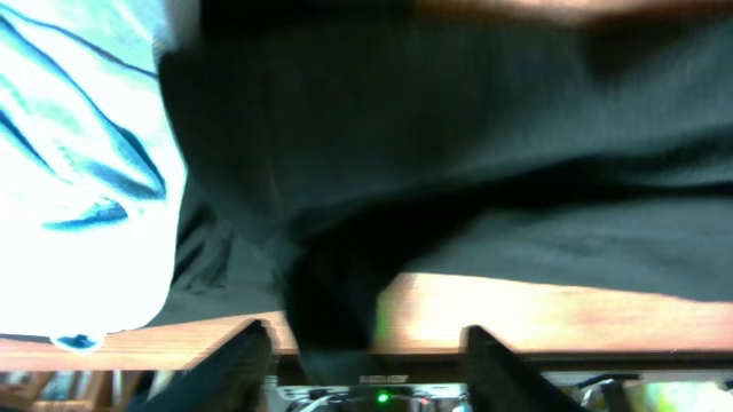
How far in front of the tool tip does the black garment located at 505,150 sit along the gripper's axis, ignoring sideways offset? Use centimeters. 4.6 centimeters along the approach axis.
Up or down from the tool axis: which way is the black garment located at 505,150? It's up.
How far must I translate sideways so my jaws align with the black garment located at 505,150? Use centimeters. About 4.6 centimeters right, I think.
